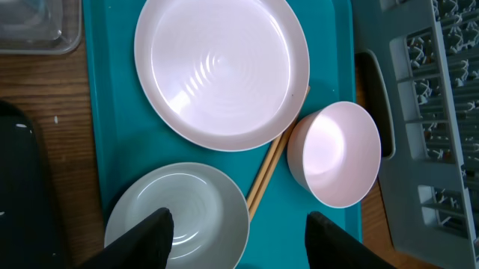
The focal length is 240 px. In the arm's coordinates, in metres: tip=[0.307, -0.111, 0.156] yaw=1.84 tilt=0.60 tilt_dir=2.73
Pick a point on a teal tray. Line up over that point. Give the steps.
Teal tray: pixel (140, 146)
Going straight down, the gripper lands at: (180, 172)
Gap right in the image: about -0.033 m
Gap up in the image: about 0.023 m
Image right, in the arm's axes = (cos(yaw), sin(yaw)) = (cos(1.84), sin(1.84)) = (-0.266, 0.964)
Image up, in the arm's axes = (-sin(yaw), cos(yaw)) = (-0.964, -0.266)
Move = gap right * image right + gap up * image up = -0.033 * (-0.266, 0.964) + 0.023 * (-0.964, -0.266) = (-0.013, -0.038) m
Goal = tip + move = (0.307, -0.111) + (-0.013, -0.038) = (0.294, -0.149) m
Distance to move = sqrt((-0.013)^2 + (-0.038)^2) = 0.040 m
Lined up to begin with (within 0.02 m)? 0.040 >= 0.02, so no
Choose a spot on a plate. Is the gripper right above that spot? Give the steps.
Plate: pixel (221, 57)
Going straight down, the gripper lands at: (180, 172)
Gap right in the image: about 0.046 m
Gap up in the image: about 0.115 m
Image right, in the arm's axes = (cos(yaw), sin(yaw)) = (cos(1.84), sin(1.84)) = (-0.266, 0.964)
Image up, in the arm's axes = (-sin(yaw), cos(yaw)) = (-0.964, -0.266)
Move = gap right * image right + gap up * image up = 0.046 * (-0.266, 0.964) + 0.115 * (-0.964, -0.266) = (-0.123, 0.014) m
Goal = tip + move = (0.307, -0.111) + (-0.123, 0.014) = (0.184, -0.097) m
Distance to move = sqrt((-0.123)^2 + 0.014^2) = 0.124 m
Lined up (within 0.02 m)? 0.124 >= 0.02, so no
